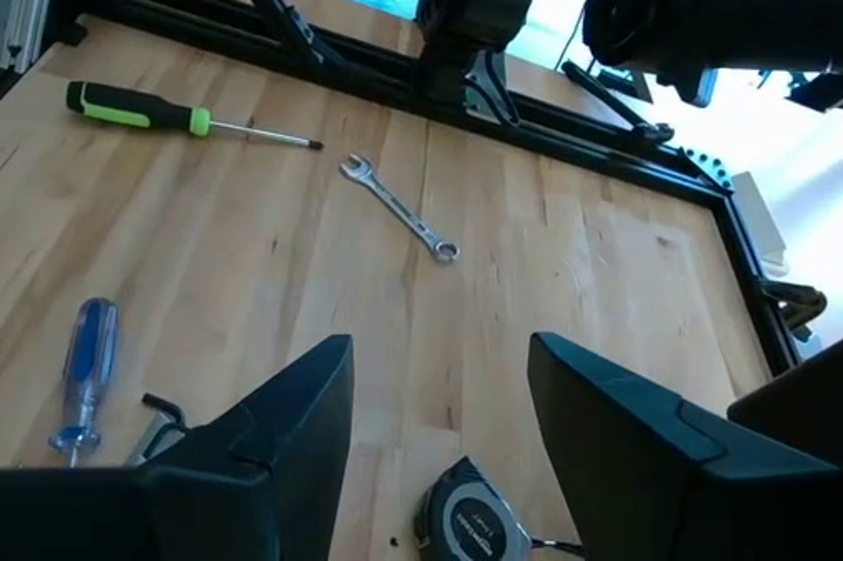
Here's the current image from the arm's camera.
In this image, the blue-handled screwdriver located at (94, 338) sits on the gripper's left.
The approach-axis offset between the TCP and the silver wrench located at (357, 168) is 41 centimetres.
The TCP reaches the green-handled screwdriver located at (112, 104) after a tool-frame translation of 24 centimetres left, 2 centimetres up and 35 centimetres forward.
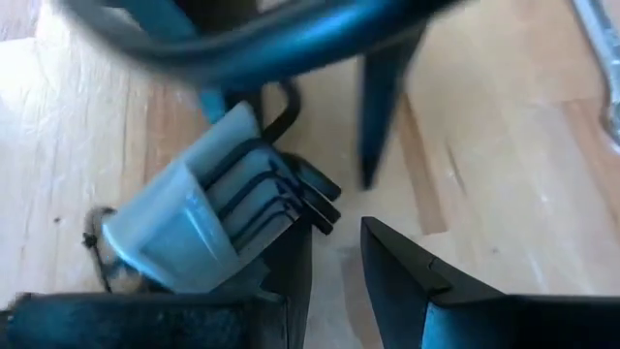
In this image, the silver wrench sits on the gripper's right.
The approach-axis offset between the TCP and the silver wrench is 6 centimetres.
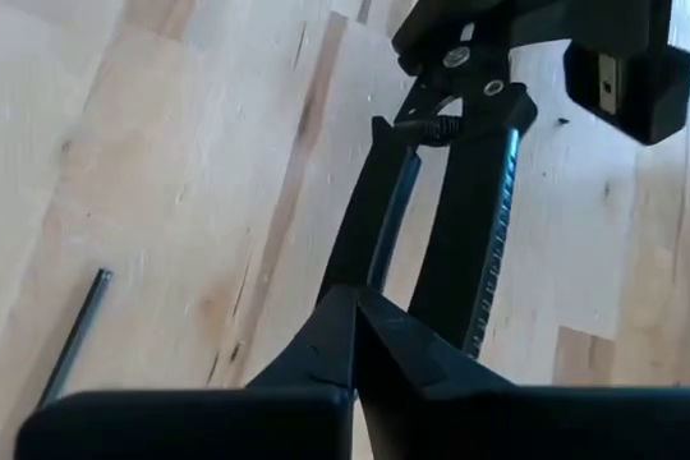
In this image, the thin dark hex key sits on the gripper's left.
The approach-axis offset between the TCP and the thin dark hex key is 3 centimetres.
